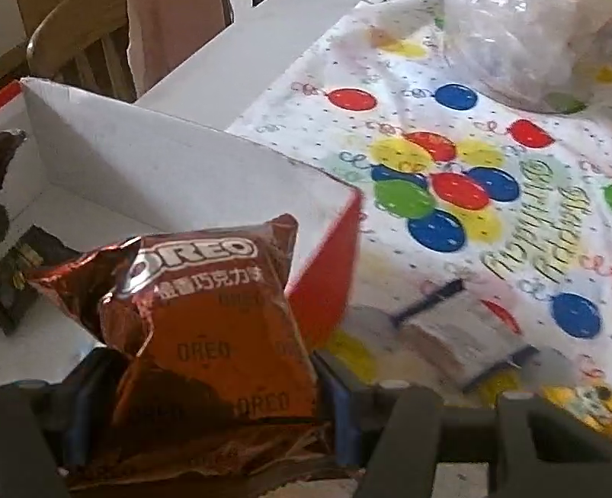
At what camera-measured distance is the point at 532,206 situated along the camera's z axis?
0.46 m

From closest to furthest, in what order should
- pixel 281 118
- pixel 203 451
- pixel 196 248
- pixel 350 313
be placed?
pixel 203 451
pixel 196 248
pixel 350 313
pixel 281 118

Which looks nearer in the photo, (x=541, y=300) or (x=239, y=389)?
(x=239, y=389)

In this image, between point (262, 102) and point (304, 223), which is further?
point (262, 102)

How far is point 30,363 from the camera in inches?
13.39

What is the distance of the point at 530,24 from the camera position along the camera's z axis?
48.5cm

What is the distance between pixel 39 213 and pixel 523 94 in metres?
0.48

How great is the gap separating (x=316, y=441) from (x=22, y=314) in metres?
0.31

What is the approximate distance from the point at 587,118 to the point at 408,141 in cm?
21.8

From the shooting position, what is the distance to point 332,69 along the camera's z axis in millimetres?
579

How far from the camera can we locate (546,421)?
3.36 inches

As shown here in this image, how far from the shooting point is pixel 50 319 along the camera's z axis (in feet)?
1.20

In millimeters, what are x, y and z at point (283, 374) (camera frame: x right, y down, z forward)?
(-4, 25, 114)

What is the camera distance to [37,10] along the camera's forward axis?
6.660ft

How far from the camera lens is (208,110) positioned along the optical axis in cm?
53.8

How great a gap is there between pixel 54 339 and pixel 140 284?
0.28 m

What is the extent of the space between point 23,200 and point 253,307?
1.259 feet

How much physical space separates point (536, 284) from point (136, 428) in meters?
0.36

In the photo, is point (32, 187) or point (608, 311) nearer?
point (608, 311)

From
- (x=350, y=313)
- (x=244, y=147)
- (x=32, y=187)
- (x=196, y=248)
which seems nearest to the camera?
(x=196, y=248)

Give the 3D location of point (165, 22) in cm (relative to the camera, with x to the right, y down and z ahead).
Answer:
(-20.5, -34.4, 79.3)

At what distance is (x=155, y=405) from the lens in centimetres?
10.5

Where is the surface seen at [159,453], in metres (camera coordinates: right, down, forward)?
(-0.028, 0.040, 0.104)
